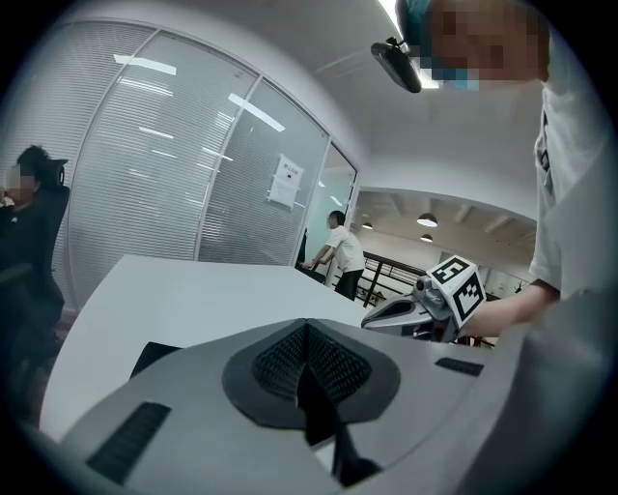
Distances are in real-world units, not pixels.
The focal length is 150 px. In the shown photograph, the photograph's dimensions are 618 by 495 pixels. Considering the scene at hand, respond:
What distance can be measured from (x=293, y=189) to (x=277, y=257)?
30.61 inches

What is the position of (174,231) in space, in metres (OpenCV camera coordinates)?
(-1.012, -0.112, 0.874)

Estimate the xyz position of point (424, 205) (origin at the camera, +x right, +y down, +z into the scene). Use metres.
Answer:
(3.377, -1.190, 3.516)

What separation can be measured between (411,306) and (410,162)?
279.2cm

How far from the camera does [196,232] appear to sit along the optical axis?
99.7 centimetres

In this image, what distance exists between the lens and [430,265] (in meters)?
3.63

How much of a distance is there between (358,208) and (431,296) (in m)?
4.71

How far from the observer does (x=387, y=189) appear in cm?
222.9

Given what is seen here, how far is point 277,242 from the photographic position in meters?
1.59

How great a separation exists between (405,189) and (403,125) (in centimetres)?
144.7

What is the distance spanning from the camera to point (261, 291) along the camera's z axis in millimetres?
585

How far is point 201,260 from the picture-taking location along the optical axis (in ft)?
3.51

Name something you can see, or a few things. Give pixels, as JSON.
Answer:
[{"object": "bag", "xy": [154, 356]}]

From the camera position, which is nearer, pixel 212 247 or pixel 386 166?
pixel 212 247

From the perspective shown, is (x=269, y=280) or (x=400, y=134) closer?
(x=269, y=280)

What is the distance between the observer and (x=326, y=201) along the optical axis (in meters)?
2.04

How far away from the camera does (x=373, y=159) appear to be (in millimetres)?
2448
